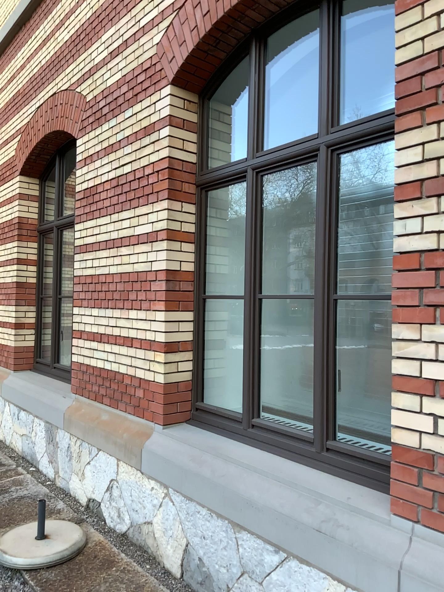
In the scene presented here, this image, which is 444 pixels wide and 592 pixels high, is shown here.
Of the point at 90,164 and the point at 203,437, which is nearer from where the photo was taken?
the point at 203,437

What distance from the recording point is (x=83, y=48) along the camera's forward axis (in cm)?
459

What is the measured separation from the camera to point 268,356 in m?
3.00

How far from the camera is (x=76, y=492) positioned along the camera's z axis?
4.11 m

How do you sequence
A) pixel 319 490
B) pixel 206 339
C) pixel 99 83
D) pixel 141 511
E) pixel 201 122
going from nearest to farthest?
1. pixel 319 490
2. pixel 141 511
3. pixel 201 122
4. pixel 206 339
5. pixel 99 83

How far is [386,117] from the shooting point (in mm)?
2303

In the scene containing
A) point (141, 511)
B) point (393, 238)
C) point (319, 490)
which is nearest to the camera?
point (393, 238)

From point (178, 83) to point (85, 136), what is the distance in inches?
59.1

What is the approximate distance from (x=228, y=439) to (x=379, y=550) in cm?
122

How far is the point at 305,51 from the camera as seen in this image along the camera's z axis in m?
2.97

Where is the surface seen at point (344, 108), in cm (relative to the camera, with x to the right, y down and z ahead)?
(66, -97, 262)

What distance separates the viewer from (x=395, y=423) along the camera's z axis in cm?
200

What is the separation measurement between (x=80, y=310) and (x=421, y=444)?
3.37m

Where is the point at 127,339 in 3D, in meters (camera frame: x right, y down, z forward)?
(-0.71, 0.38, 3.73)

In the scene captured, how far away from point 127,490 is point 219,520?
3.22 ft

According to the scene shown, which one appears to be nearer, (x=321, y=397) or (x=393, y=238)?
(x=393, y=238)

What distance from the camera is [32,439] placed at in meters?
4.85

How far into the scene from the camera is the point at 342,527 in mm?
2066

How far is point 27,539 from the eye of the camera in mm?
3279

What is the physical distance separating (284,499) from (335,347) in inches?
31.6

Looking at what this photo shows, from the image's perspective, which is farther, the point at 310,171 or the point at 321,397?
the point at 310,171

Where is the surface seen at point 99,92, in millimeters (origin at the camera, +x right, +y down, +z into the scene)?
(-1064, -1724, 4285)

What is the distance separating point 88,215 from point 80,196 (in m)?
0.33
